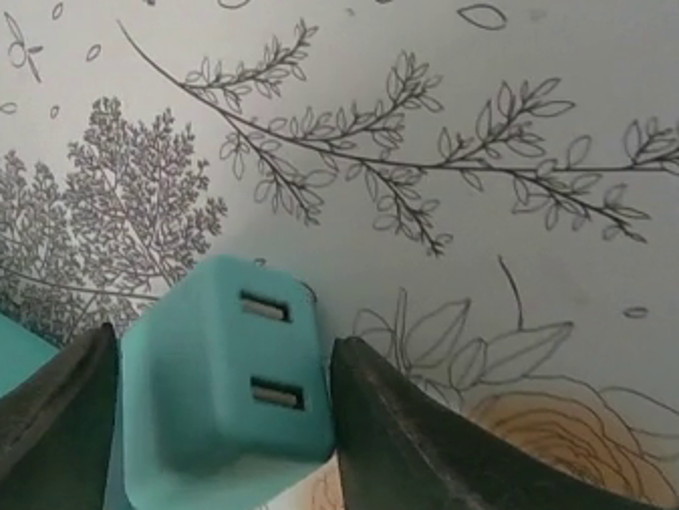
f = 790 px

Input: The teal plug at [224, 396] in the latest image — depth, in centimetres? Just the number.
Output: 13
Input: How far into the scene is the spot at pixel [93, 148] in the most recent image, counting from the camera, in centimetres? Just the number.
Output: 19
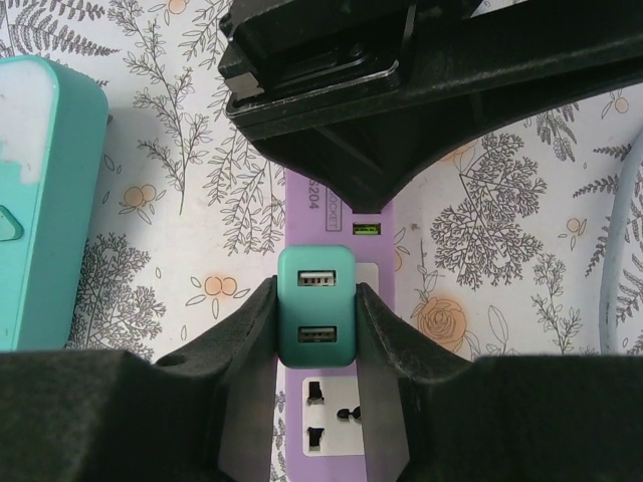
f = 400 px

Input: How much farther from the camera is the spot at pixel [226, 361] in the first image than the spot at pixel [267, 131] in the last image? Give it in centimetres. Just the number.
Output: 3
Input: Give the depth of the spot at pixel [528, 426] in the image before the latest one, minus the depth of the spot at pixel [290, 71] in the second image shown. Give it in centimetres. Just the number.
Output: 4
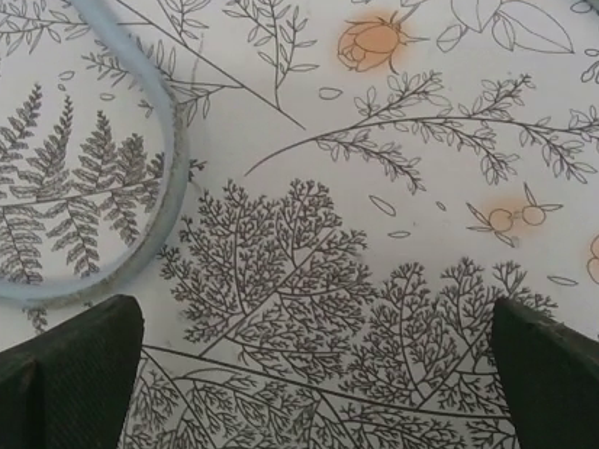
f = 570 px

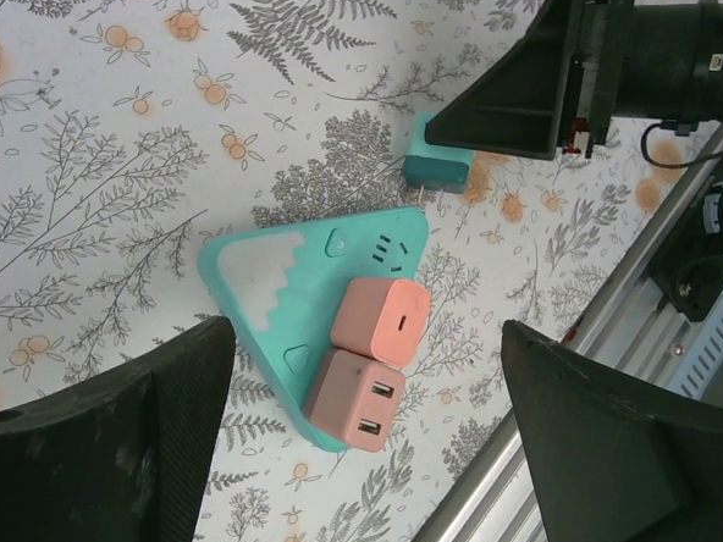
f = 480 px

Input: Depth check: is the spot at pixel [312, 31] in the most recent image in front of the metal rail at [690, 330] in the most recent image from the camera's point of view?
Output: yes
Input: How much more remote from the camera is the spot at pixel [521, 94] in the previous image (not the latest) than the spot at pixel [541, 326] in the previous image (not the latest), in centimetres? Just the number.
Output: 5
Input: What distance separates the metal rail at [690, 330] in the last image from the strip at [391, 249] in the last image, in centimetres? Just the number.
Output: 30
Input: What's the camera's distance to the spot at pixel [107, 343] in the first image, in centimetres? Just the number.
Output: 14
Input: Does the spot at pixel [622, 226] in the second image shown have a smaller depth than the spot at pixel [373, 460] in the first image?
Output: no
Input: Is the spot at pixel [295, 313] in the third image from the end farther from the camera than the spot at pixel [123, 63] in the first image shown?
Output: no
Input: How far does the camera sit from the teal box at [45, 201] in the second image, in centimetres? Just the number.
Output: 16
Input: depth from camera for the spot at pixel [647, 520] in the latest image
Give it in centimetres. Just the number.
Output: 7
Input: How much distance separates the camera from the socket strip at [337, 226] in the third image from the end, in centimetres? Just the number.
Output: 18
